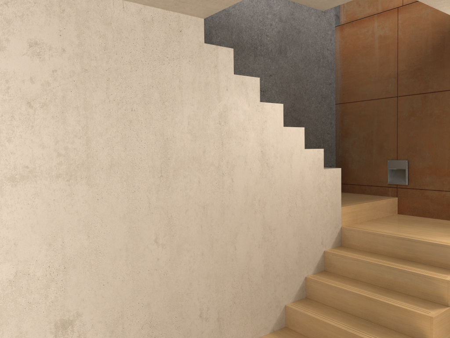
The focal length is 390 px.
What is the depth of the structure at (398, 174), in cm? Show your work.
Endpoints: (398, 160), (398, 184)
True span ≈ 26.3 cm
Span in pixels = 184 - 160 = 24 px
Distance from the camera = focal length * true span / span in pixels = 390 * 26.3 / 24 = 427.4 cm
